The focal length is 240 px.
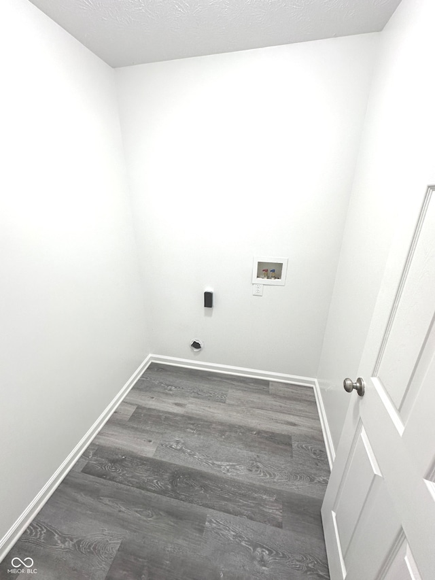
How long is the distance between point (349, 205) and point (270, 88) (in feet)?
2.64

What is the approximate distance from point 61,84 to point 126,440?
2090 millimetres

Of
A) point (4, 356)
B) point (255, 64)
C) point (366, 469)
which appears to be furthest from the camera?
point (255, 64)

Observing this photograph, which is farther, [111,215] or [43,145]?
[111,215]

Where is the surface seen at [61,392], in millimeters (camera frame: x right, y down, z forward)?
(-891, 586, 1370)

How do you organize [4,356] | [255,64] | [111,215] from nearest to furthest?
[4,356] < [255,64] < [111,215]

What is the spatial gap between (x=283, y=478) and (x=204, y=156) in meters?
2.03

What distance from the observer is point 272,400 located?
1925 mm

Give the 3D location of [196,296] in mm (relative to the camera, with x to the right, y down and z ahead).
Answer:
(-171, 51, 1981)

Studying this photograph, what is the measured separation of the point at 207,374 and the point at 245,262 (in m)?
1.12

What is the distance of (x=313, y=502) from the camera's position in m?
1.29

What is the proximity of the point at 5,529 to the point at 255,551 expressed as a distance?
117 cm

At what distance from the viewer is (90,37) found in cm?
121

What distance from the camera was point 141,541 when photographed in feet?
3.79

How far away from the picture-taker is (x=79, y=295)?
1.43 m

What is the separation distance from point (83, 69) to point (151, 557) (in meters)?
2.45

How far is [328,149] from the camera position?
139 cm

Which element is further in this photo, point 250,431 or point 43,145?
point 250,431

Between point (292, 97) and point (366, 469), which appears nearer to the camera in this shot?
point (366, 469)

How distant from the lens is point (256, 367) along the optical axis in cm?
213

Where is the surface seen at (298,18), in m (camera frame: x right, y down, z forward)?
(0.37, -1.22, 1.08)

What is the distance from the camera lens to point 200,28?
3.75ft

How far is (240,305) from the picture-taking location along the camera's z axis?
193 centimetres
